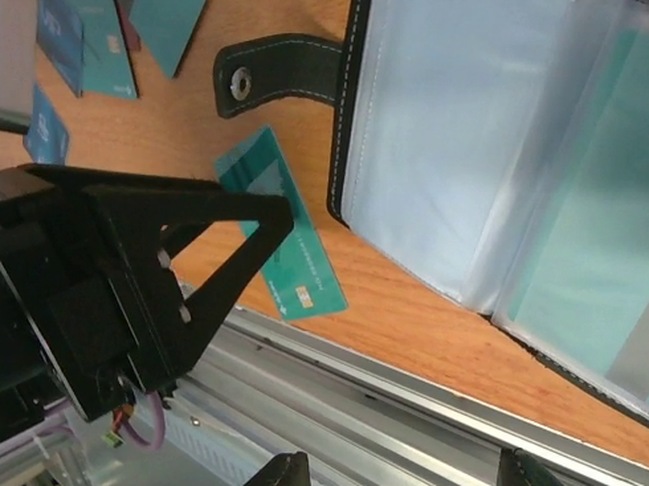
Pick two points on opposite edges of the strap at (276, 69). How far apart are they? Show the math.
True size ~ 1.9 cm
Endpoints: (273, 36), (280, 97)
Apparent size = sqrt((280 - 273)**2 + (97 - 36)**2) = 61 px
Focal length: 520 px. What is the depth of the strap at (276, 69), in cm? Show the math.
Depth = focal length * true size / apparent size = 520 * 1.9 / 61 = 16.2 cm
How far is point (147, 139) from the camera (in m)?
0.28
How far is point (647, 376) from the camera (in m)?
0.14
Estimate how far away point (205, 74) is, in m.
0.23
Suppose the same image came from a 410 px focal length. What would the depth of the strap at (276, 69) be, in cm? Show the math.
Depth = focal length * true size / apparent size = 410 * 1.9 / 61 = 12.8 cm
